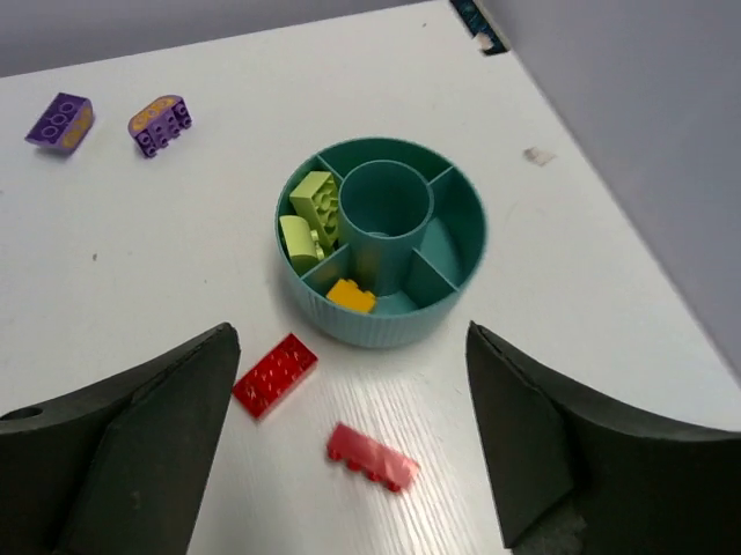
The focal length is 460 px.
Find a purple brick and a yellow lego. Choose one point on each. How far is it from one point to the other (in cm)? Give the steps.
Purple brick: at (63, 126), depth ≈ 41.4 cm
Yellow lego: at (345, 294), depth ≈ 31.0 cm
Offset across the image ≈ 30.7 cm
Depth offset = 41.4 - 31.0 = 10.4 cm
Distance = sqrt(offset across the image^2 + depth offset^2) = sqrt(30.7^2 + 10.4^2) = 32.4 cm
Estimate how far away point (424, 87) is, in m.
0.480
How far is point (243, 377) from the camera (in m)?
0.326
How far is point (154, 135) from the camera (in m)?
0.417
